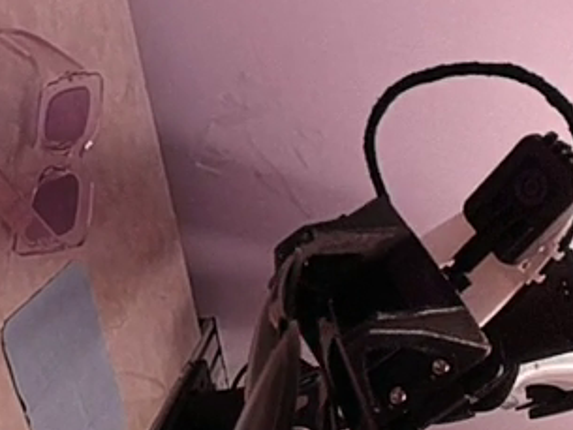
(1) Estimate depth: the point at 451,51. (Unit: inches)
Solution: Around 30.6 inches.
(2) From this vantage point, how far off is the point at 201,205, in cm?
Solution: 82.5 centimeters.
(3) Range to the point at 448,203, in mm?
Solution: Depth: 809 millimeters.
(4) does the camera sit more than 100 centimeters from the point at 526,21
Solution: Nope.
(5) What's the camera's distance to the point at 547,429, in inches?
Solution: Depth: 33.2 inches.
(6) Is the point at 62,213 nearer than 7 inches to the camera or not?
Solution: Nope.
